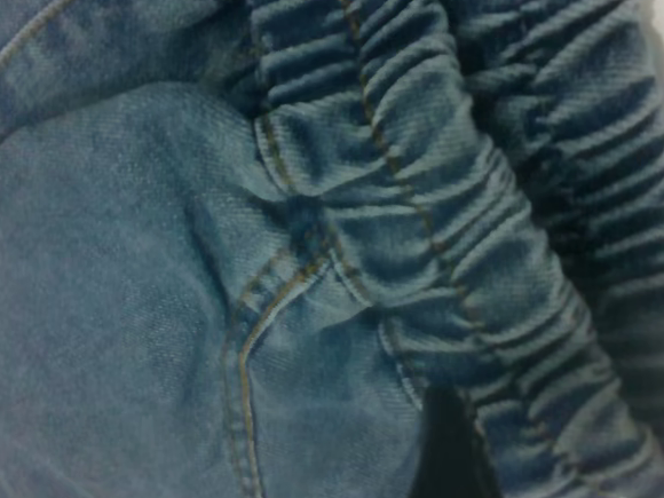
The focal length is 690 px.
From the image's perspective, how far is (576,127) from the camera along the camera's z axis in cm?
12.9

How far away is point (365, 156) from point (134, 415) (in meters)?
0.111

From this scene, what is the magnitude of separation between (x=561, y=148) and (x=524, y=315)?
3.3cm

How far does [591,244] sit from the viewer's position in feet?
0.439

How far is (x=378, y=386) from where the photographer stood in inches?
5.79

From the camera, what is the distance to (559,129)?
0.425 feet

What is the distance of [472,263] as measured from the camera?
0.409ft

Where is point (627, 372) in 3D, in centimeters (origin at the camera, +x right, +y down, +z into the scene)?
(5.5, 2.3, 13.0)

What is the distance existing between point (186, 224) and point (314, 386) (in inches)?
1.88

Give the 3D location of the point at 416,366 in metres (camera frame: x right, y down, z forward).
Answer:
(0.017, 0.023, 0.138)

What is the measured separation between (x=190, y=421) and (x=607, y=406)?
0.365 feet

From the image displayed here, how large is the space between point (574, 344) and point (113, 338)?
0.122 metres

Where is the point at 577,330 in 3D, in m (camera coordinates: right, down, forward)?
(0.042, 0.014, 0.121)

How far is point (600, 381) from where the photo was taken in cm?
11.9

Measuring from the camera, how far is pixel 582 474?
0.384ft

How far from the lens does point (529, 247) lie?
0.120 m

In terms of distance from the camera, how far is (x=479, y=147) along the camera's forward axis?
118 millimetres

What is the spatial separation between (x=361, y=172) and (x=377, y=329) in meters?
0.035
